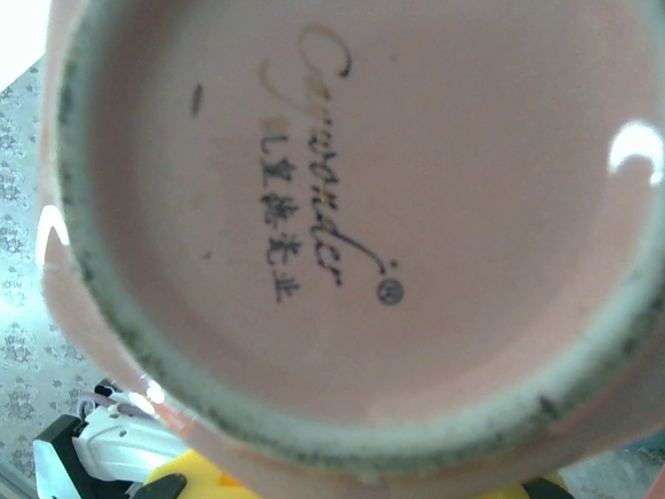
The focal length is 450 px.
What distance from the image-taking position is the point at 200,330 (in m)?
0.052

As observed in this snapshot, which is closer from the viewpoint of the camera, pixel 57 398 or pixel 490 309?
pixel 490 309

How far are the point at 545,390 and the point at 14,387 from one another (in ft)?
2.796

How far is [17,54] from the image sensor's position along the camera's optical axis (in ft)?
2.354

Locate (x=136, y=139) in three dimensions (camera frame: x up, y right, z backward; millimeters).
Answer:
(13, -23, -54)

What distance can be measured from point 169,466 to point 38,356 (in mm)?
786

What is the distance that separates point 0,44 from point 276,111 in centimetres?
85.9

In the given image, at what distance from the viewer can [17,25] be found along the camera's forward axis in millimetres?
681

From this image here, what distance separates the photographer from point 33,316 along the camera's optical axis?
2.338ft

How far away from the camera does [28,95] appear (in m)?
0.756

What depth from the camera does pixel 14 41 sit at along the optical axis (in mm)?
698

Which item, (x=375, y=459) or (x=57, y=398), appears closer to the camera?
(x=375, y=459)

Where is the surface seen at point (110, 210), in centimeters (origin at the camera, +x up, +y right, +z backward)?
(0.5, -2.6, -5.2)

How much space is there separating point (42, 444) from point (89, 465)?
0.041 meters

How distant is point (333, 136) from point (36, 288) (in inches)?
32.26

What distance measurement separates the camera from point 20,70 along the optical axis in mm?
743

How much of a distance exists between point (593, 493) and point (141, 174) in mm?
514

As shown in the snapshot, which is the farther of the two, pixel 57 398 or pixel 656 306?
pixel 57 398

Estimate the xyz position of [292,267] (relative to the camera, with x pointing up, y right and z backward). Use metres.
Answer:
(-0.002, -0.005, -0.052)

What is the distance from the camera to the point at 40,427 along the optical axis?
2.273 feet

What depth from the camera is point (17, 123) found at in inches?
29.47
